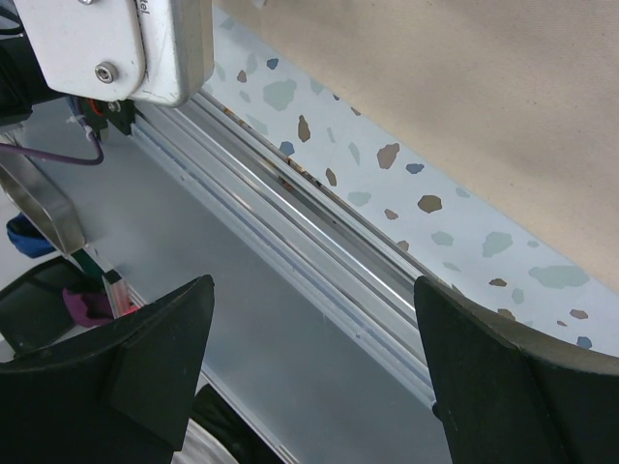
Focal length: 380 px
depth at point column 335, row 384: 43cm
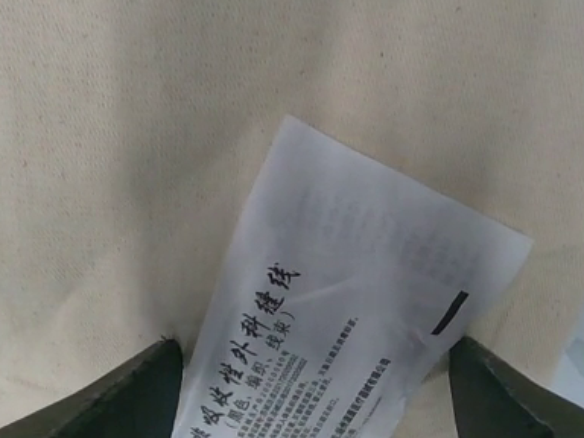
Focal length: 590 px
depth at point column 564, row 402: 9cm
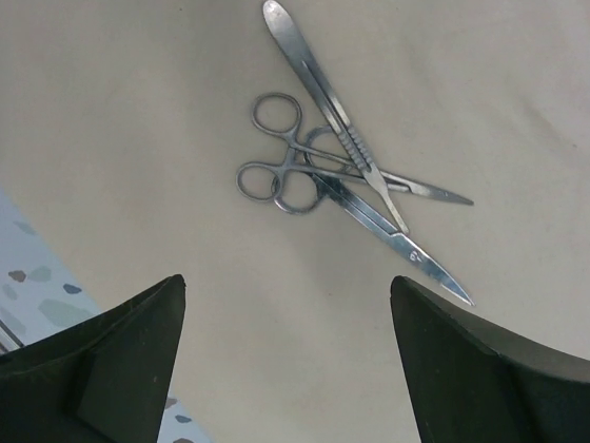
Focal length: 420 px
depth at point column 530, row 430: 6cm
